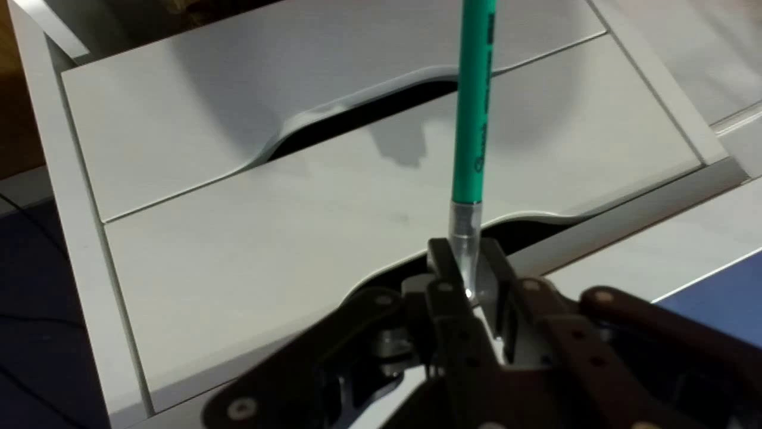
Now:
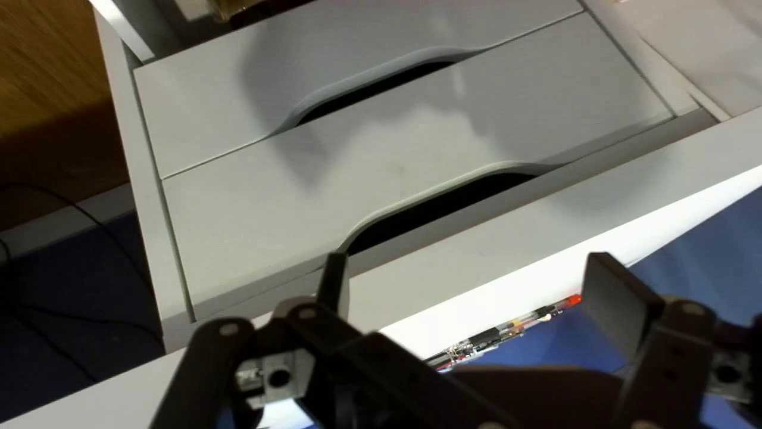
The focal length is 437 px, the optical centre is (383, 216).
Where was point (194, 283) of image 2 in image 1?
[151, 364]
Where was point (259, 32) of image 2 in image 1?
[225, 33]
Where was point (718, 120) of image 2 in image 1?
[746, 175]
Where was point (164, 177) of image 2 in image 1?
[107, 220]
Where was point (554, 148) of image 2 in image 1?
[577, 197]
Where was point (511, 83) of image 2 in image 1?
[527, 116]
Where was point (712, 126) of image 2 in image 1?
[741, 184]
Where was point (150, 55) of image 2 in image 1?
[83, 51]
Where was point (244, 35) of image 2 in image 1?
[206, 35]
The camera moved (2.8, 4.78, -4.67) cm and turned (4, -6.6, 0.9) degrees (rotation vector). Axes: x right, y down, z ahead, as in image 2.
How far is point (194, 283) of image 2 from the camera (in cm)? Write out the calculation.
Match in image 1: (151, 364)
Lens distortion: small
Without the rotation = (151, 364) rotated by (-4, 6.6, -0.9) degrees = (210, 393)
Parallax in y = 393 − 283 = 110 px
Pixels from centre = 393 − 216 = 177 px
Depth = (focal length × move down − pixels from centre × move ahead) / parallax = (437 × 4.78 − 177 × (-4.67)) / 110 = (2088.86 − (-826.59)) / 110 = 2915.45 / 110 = 26.5 cm
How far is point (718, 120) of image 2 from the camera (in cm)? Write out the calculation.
Match in image 1: (746, 175)
Lens distortion: small
Without the rotation = (746, 175) rotated by (-4, 6.6, -0.9) degrees = (838, 196)
Parallax in x = 838 − 718 = 120 px
Pixels from centre = 838 − 383 = 455 px
Depth = (focal length × move right − pixels from centre × move ahead) / parallax = (437 × 2.8 − 455 × (-4.67)) / 120 = (1223.6 − (-2124.85)) / 120 = 3348.45 / 120 = 27.9 cm
